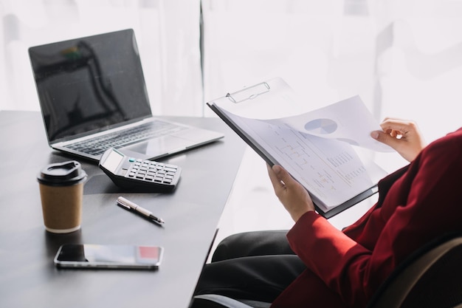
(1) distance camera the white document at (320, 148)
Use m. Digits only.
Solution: 1.53
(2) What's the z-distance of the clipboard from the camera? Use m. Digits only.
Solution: 1.52
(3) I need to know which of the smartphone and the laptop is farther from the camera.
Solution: laptop
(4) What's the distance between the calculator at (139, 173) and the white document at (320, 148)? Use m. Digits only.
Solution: 0.31
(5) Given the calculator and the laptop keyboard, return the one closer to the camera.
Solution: calculator
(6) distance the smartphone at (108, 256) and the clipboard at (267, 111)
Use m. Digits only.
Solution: 0.39
